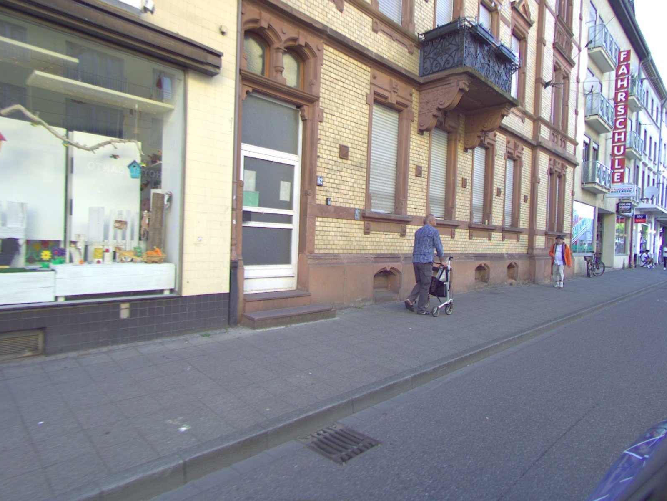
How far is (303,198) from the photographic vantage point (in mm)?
6899

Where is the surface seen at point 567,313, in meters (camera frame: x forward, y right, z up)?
(9.03, 4.87, -1.27)

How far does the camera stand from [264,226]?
6474 mm

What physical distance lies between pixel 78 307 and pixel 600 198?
2344 centimetres

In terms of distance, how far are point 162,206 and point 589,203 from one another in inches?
818

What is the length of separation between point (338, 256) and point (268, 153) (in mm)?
2132

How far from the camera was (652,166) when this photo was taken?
105 ft

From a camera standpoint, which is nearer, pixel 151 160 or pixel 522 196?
pixel 151 160

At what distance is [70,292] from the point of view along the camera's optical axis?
4164 mm

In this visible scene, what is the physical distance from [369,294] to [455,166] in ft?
14.6

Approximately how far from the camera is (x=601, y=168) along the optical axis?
1900 centimetres

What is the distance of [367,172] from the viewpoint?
7.86 meters

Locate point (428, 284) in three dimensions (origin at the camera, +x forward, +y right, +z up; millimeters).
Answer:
(7648, 1701, -599)

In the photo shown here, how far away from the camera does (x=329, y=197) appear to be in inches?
282

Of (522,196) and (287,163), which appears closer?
(287,163)

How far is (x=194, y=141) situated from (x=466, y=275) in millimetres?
8029

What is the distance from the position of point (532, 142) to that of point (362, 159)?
8.94 metres

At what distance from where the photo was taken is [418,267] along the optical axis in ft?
25.3

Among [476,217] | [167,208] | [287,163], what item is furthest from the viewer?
[476,217]

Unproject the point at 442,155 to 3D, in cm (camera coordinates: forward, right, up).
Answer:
(1032, 266, 223)

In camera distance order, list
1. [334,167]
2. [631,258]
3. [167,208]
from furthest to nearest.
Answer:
[631,258], [334,167], [167,208]

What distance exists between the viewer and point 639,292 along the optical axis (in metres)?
14.8

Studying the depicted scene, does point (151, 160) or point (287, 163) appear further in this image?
point (287, 163)
